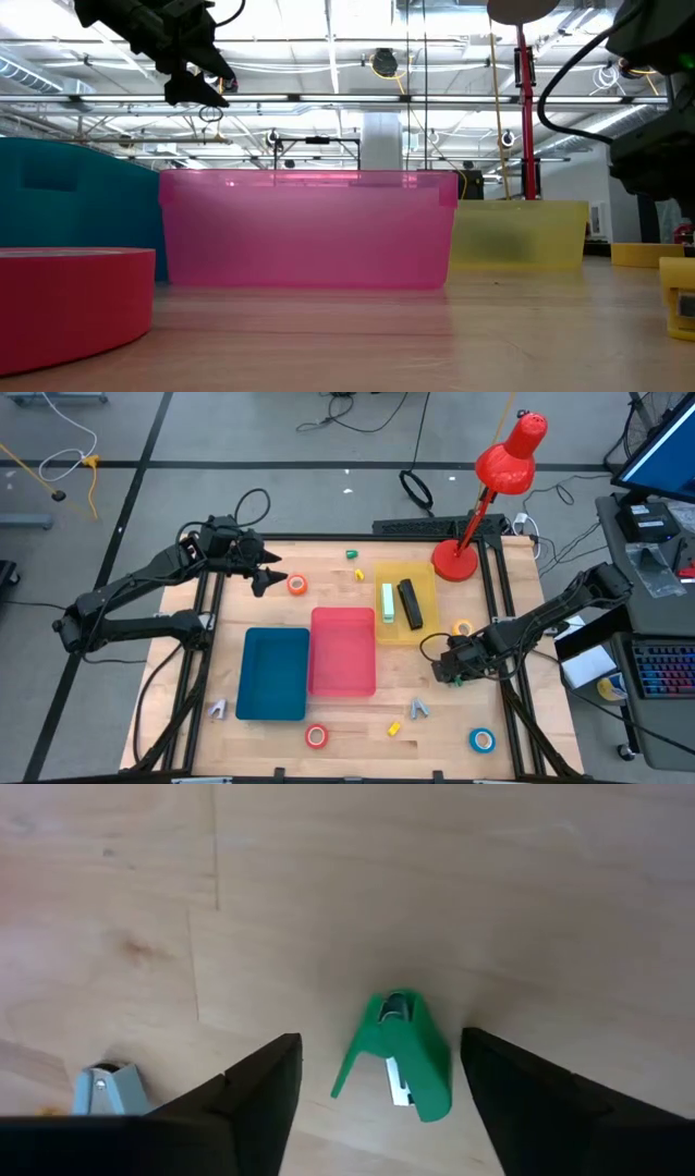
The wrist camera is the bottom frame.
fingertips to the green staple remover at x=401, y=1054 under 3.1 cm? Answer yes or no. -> Yes
